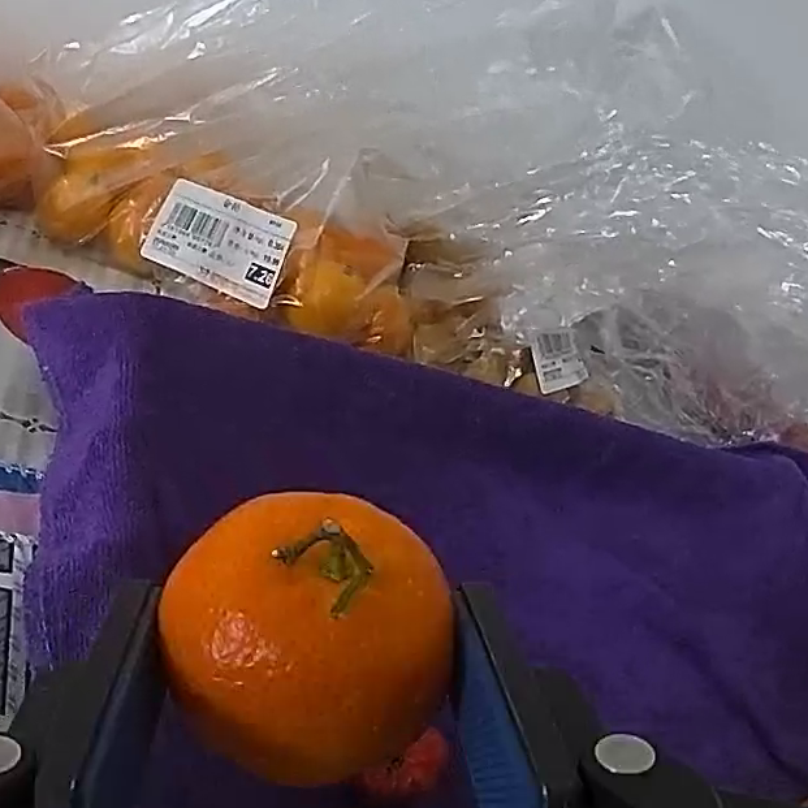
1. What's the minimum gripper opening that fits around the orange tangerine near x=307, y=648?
My estimate is 4.0 centimetres.
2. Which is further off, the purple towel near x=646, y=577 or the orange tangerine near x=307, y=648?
The more distant is the purple towel.
